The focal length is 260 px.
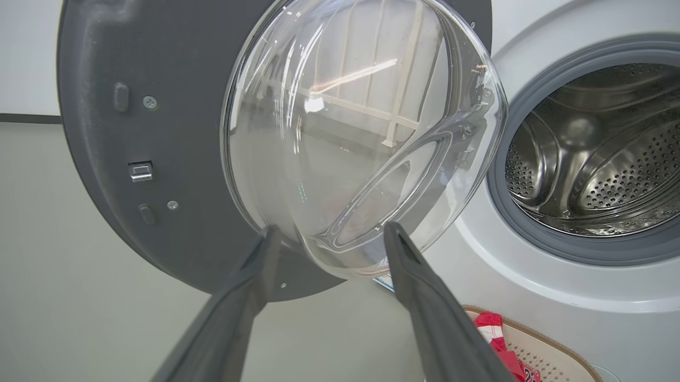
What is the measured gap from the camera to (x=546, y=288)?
1.460 ft

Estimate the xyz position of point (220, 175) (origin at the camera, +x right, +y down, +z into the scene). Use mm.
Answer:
(-70, -5, 152)

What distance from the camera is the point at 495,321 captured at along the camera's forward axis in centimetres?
45.4

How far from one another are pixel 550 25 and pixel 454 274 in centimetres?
44.0

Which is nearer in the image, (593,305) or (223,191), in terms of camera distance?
(223,191)

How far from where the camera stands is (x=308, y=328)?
1.816 ft

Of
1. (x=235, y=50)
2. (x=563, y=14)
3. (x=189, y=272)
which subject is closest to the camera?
(x=235, y=50)

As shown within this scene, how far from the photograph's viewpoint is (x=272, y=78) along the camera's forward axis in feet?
0.476

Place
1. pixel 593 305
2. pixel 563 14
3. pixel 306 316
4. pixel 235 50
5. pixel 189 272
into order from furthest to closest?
pixel 306 316 > pixel 593 305 > pixel 563 14 > pixel 189 272 > pixel 235 50

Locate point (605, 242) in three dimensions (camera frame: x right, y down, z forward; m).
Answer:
(0.416, 0.091, 0.388)

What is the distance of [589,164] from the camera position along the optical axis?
22.11 inches

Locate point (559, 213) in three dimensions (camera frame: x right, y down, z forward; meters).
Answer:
(0.540, 0.071, 0.624)

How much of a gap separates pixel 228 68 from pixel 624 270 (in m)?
0.581

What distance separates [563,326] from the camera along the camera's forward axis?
17.23 inches

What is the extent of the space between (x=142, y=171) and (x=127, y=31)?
63mm

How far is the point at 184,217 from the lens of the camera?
0.478ft

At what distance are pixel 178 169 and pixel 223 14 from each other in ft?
0.264

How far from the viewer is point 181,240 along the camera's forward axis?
0.492 ft

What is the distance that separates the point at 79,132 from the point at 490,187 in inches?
19.45

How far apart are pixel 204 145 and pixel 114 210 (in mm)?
53

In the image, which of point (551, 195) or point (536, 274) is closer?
point (536, 274)

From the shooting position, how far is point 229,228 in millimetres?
175

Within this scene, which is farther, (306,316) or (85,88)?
(306,316)
